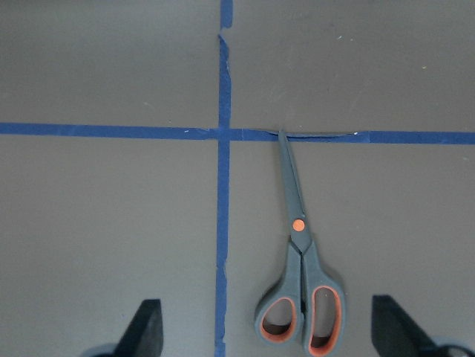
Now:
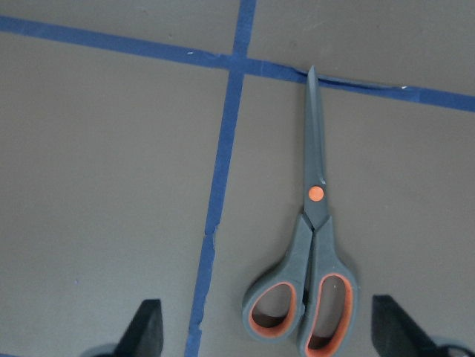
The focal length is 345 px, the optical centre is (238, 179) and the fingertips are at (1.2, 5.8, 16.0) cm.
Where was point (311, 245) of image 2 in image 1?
[301, 265]
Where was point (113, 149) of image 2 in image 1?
[137, 211]
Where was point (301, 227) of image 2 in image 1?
[291, 252]
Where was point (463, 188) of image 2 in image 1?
[418, 204]
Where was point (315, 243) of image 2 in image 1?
[304, 264]
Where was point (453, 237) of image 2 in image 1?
[416, 245]
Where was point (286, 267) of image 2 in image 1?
[283, 285]
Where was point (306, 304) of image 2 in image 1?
[304, 312]
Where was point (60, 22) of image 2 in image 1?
[86, 122]
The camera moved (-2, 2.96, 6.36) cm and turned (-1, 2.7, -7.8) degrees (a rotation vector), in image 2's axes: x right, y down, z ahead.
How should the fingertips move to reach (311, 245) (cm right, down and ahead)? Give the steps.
Match in image 1: (301, 265)
Lens distortion: small
Without the rotation = (301, 265) rotated by (1, -2.7, 7.8) degrees = (272, 265)
Parallax in x = 272 - 311 = -39 px
Pixels from centre = 272 - 238 = 34 px
Depth = (focal length * move right - pixels from centre * move ahead) / parallax = (345 * (-2) - 34 * 6.36) / (-39) = (-690 - 216.24) / (-39) = -906.24 / (-39) = 23.2 cm
Right of the camera = (x - centre x) * depth / focal length = (311 - 238) * 23.2 / 345 = 4.9 cm
Down from the camera = (y - centre y) * depth / focal length = (245 - 179) * 23.2 / 345 = 4.4 cm
Offset = (right, down, depth) - fingertips = (4.9, 4.4, 23.2) - (1.2, 5.8, 16.0) = (3.7, -1.4, 7.2) cm
Between the fingers? no
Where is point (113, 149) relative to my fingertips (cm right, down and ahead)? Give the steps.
Match in image 1: (137, 211)
Lens distortion: small
Without the rotation = (137, 211) rotated by (1, -2.7, 7.8) degrees = (116, 190)
Parallax in y = 190 - 149 = 41 px
Pixels from centre = 190 - 179 = 11 px
Depth = (focal length * move down - pixels from centre * move ahead) / parallax = (345 * 2.96 - 11 * 6.36) / 41 = (1021.2 - 69.96) / 41 = 951.24 / 41 = 23.2 cm
Right of the camera = (x - centre x) * depth / focal length = (113 - 238) * 23.2 / 345 = -8.4 cm
Down from the camera = (y - centre y) * depth / focal length = (149 - 179) * 23.2 / 345 = -2.0 cm
Offset = (right, down, depth) - fingertips = (-8.4, -2.0, 23.2) - (1.2, 5.8, 16.0) = (-9.6, -7.8, 7.2) cm
Between the fingers? no
